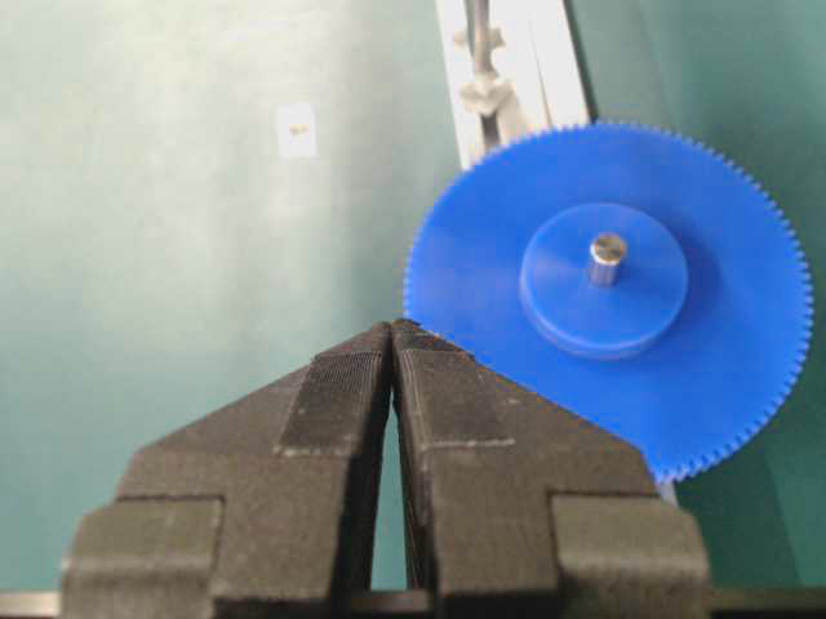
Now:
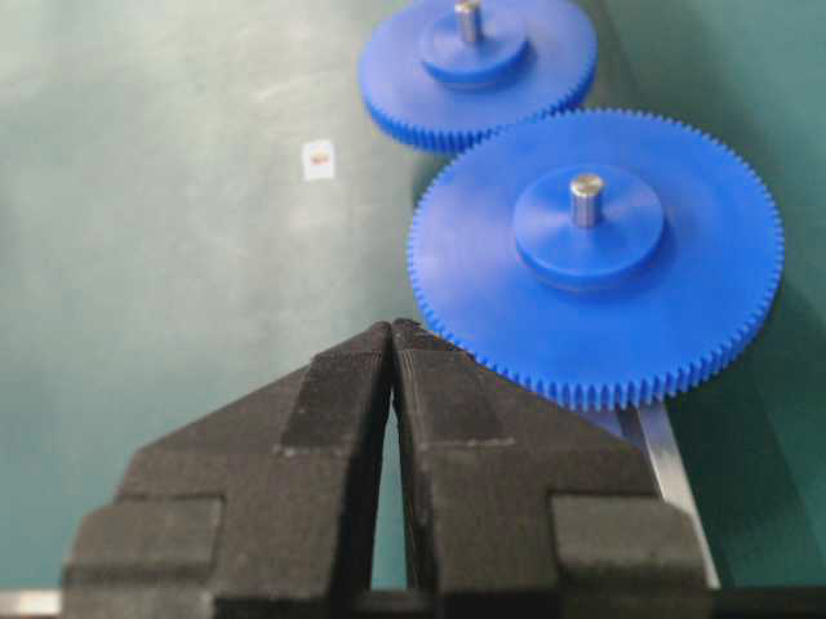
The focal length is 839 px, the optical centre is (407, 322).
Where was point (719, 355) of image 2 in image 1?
[734, 448]
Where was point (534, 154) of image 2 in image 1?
[546, 177]
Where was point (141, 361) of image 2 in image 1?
[105, 372]
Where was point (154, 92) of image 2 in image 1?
[105, 24]
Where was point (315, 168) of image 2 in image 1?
[293, 141]
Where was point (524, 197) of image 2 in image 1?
[535, 242]
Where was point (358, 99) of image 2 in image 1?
[342, 55]
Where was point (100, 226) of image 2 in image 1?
[50, 198]
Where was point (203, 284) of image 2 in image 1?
[170, 281]
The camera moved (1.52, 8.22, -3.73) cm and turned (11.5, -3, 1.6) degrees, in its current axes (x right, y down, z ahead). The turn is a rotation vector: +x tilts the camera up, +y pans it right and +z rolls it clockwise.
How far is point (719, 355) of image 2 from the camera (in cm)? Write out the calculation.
Same point in image 1: (734, 448)
Lens distortion: small
With the camera's turn undone = (734, 448) rotated by (-11.5, 3, -1.6) degrees = (811, 622)
Disparity in y = 622 − 355 = 267 px
Pixels from centre = 622 − 322 = 300 px
Depth = (focal length × move down − pixels from centre × move ahead) ÷ disparity = (839 × 8.22 − 300 × (-3.73)) ÷ 267 = (6896.58 − (-1119)) ÷ 267 = 8015.58 ÷ 267 = 30.0 cm
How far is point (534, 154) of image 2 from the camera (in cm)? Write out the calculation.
Same point in image 1: (546, 177)
Lens distortion: small
With the camera's turn undone = (546, 177) rotated by (-11.5, 3, -1.6) degrees = (588, 342)
Disparity in y = 342 − 154 = 188 px
Pixels from centre = 342 − 322 = 20 px
Depth = (focal length × move down − pixels from centre × move ahead) ÷ disparity = (839 × 8.22 − 20 × (-3.73)) ÷ 188 = (6896.58 − (-74.6)) ÷ 188 = 6971.18 ÷ 188 = 37.1 cm
